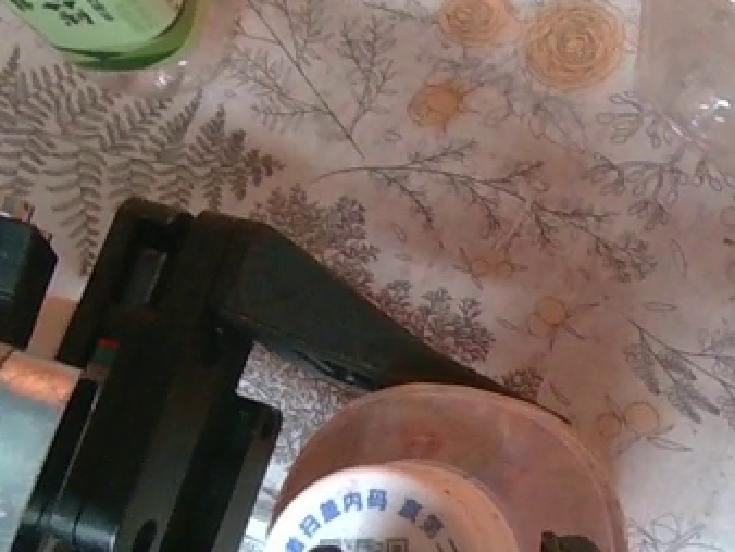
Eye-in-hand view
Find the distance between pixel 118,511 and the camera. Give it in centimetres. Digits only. 16.0
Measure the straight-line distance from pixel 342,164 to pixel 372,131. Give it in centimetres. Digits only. 1.7
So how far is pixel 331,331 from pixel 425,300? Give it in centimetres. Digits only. 13.8
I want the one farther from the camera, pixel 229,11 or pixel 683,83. pixel 229,11
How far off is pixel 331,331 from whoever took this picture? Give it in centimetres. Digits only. 16.8
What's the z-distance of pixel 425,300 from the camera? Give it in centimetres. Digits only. 30.4
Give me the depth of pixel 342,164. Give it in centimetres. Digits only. 32.7
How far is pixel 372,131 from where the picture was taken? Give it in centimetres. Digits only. 32.8
